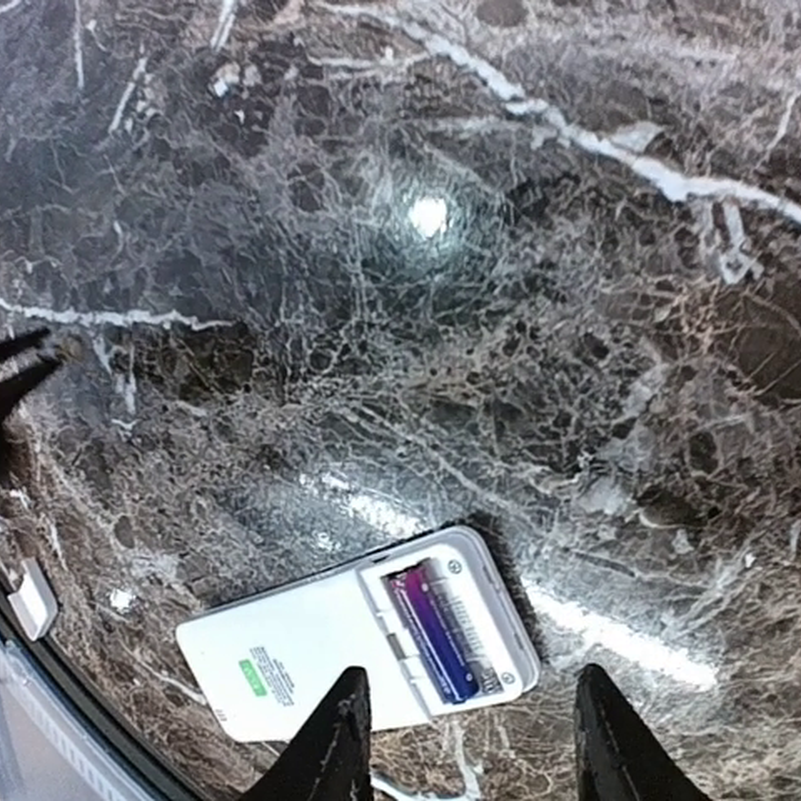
Operator: If the aim is to nudge the remote seen at (311, 644) so it ends up further from the dark bluish battery seen at (441, 629), should the gripper contact the remote seen at (311, 644) on its left or right side from the camera's perspective?
Robot: Right
Operator: Exchanging the remote seen at (311, 644) with the dark bluish battery seen at (441, 629), does the dark bluish battery seen at (441, 629) travel toward the image's right or left side?
Robot: Left
